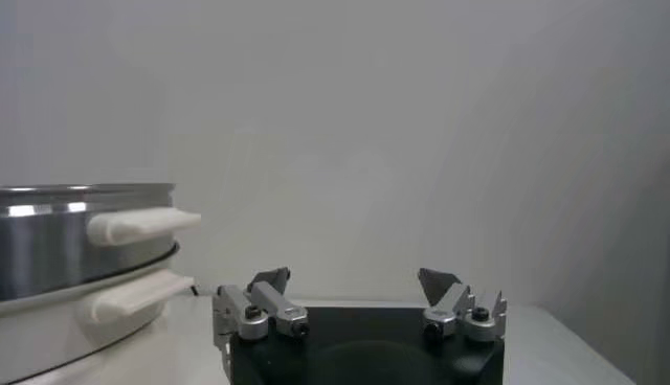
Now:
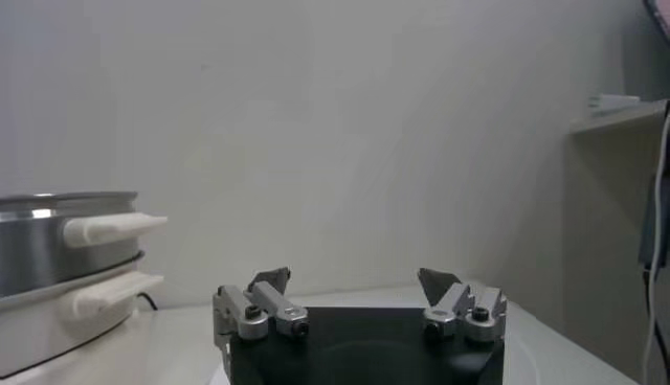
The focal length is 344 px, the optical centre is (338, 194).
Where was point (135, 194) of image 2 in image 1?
[172, 185]
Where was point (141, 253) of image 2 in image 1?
[175, 249]
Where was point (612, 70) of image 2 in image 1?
out of view
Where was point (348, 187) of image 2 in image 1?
[401, 189]
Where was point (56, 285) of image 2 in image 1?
[76, 286]
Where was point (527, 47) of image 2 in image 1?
[639, 36]
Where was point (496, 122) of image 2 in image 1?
[586, 127]
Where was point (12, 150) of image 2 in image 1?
[78, 126]
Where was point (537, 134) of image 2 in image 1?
[639, 144]
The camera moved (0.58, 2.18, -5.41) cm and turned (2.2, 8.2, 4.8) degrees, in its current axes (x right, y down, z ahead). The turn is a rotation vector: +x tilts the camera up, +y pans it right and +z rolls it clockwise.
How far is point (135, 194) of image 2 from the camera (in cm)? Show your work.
Match in image 1: (172, 185)
Lens distortion: small
Without the rotation = (172, 185) rotated by (-2.2, -8.2, -4.8) degrees = (107, 215)
Disparity in x = 107 − 135 = -28 px
Pixels from centre = 107 − 338 = -231 px
Depth = (focal length × move right − pixels from centre × move ahead) / disparity = (344 × 0.58 − (-231) × (-5.41)) / (-28) = (199.52 − 1249.71) / (-28) = -1050.19 / (-28) = 37.5 cm
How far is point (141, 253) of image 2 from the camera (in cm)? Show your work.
Match in image 1: (175, 249)
Lens distortion: small
Without the rotation = (175, 249) rotated by (-2.2, -8.2, -4.8) degrees = (115, 285)
Disparity in y = 285 − 253 = 32 px
Pixels from centre = 285 − 194 = 91 px
Depth = (focal length × move down − pixels from centre × move ahead) / disparity = (344 × 2.18 − 91 × (-5.41)) / 32 = (749.92 − (-492.31)) / 32 = 1242.23 / 32 = 38.8 cm
